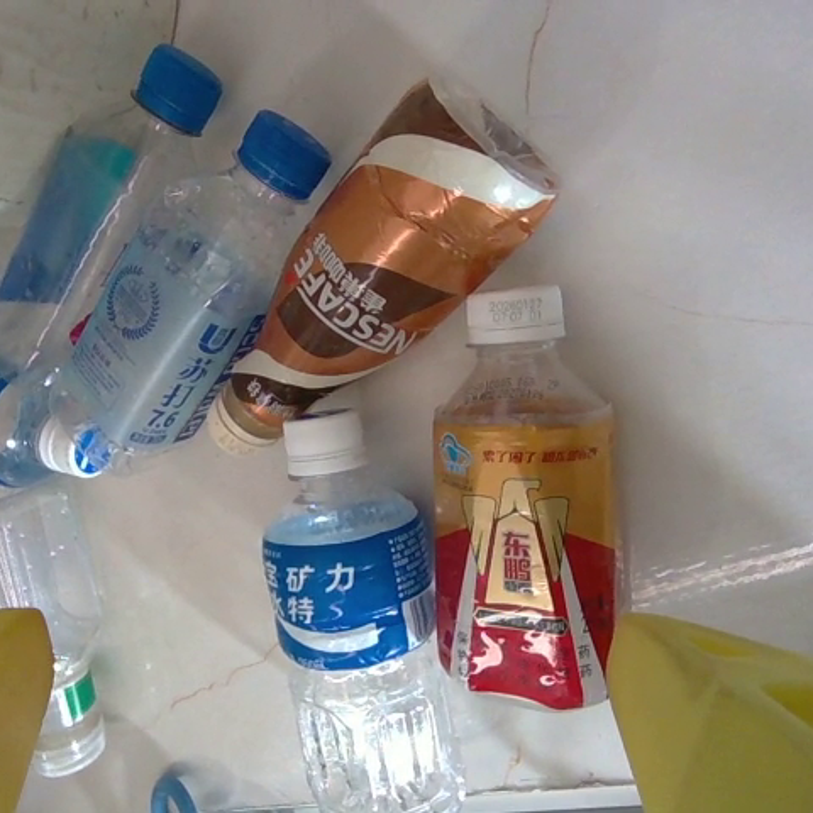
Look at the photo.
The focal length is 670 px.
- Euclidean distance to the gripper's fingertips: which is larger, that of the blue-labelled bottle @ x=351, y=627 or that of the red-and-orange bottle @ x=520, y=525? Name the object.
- the blue-labelled bottle
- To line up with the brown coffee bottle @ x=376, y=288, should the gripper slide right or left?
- right
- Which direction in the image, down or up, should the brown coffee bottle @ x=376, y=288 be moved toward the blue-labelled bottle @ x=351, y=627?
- down
